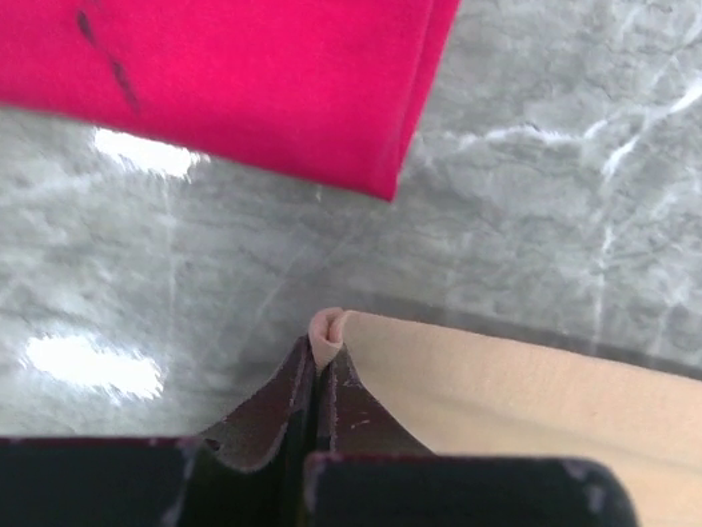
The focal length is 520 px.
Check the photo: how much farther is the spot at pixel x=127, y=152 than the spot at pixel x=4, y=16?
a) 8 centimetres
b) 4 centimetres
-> b
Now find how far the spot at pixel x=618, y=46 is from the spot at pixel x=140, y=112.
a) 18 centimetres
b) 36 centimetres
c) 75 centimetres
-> a
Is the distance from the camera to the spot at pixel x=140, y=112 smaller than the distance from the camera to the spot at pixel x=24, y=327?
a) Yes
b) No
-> a
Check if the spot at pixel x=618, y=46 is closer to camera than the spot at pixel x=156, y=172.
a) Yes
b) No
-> b
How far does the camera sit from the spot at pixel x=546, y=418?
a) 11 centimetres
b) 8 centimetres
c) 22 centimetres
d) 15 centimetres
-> c
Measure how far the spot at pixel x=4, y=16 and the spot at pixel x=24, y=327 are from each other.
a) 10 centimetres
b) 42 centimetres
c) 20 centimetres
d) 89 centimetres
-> a
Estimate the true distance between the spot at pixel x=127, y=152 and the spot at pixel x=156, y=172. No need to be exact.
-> 1 centimetre
